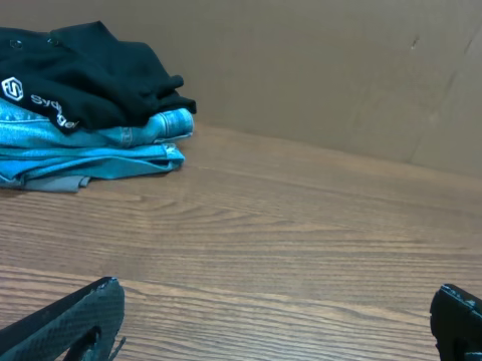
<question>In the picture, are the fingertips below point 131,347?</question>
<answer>No</answer>
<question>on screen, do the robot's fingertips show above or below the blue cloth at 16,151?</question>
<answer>Below</answer>
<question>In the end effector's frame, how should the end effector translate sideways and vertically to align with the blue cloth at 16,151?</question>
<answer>26.0 centimeters left, then 4.2 centimeters down</answer>
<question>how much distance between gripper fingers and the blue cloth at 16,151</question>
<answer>Approx. 34.8 centimeters</answer>
